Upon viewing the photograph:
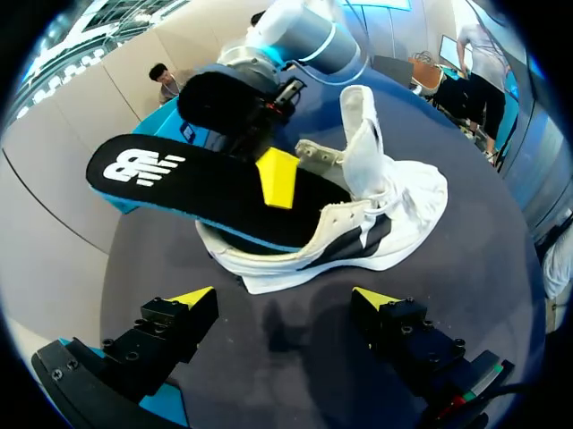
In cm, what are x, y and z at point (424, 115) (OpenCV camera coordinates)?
(33.7, -24.8, 31.1)

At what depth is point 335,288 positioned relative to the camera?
19.7 centimetres

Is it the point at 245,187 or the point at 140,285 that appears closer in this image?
the point at 245,187

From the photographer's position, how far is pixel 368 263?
0.180 metres

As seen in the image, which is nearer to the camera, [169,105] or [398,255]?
[398,255]

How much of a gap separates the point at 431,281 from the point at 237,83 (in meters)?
0.292

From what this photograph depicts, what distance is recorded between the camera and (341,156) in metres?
0.156

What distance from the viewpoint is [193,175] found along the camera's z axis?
10.7 cm

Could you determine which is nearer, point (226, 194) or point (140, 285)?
point (226, 194)

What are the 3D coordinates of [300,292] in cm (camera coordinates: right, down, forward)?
(1.8, 8.5, 20.5)

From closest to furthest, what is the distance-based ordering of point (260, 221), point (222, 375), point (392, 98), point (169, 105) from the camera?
point (260, 221) < point (222, 375) < point (392, 98) < point (169, 105)

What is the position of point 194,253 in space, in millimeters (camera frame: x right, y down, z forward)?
(-144, 55, 275)

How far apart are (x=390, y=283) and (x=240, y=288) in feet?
0.598

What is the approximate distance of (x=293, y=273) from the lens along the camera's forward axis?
190 mm

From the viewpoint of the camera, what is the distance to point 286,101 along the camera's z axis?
14.7 cm

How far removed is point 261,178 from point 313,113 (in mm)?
362

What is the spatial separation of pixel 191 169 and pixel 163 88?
2390 millimetres

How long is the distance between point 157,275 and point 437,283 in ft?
1.397

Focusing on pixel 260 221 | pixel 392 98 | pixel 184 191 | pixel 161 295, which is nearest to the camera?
pixel 184 191

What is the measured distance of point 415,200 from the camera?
15.2 cm

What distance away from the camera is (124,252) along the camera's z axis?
1.111 feet

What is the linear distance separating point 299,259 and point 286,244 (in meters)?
0.021

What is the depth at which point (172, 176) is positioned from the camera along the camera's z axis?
9.8 centimetres
